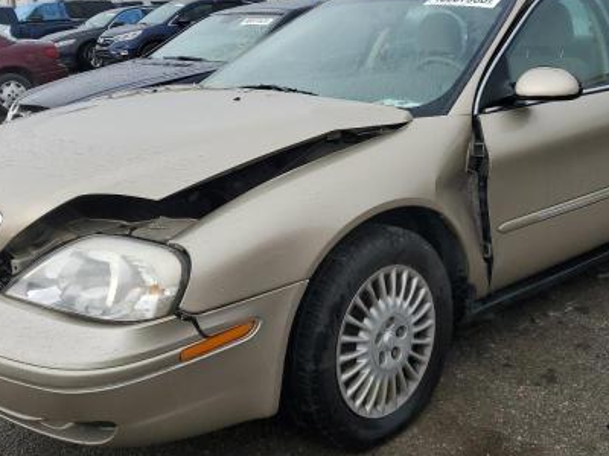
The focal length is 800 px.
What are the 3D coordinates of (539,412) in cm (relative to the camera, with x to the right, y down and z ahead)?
(85, 67, 290)

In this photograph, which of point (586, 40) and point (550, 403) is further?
point (586, 40)

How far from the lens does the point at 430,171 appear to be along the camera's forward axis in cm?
273

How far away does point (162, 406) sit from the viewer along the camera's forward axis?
220cm

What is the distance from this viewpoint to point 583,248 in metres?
3.43

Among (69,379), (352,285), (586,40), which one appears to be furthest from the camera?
(586,40)

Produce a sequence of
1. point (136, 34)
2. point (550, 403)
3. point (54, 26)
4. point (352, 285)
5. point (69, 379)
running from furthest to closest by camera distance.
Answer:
point (54, 26)
point (136, 34)
point (550, 403)
point (352, 285)
point (69, 379)

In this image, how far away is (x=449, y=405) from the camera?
2.99 m

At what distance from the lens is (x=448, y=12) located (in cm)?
333

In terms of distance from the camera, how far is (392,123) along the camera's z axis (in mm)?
2704

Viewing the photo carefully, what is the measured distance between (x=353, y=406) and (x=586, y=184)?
1449 millimetres

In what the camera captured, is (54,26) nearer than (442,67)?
No

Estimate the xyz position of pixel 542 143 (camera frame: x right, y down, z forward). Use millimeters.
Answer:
(930, -329, 3081)

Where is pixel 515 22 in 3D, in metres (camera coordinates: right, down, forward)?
(0.85, -0.83, 3.17)

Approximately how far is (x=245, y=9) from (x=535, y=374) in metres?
6.22

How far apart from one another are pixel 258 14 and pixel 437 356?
238 inches

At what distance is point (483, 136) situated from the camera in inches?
114

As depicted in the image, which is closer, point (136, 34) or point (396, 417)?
point (396, 417)

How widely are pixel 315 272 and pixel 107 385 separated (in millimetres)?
695

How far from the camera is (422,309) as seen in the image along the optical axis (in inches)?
109

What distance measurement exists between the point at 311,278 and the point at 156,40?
11.1 m

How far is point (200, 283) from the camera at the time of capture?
2177mm

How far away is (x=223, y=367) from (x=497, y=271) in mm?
1243
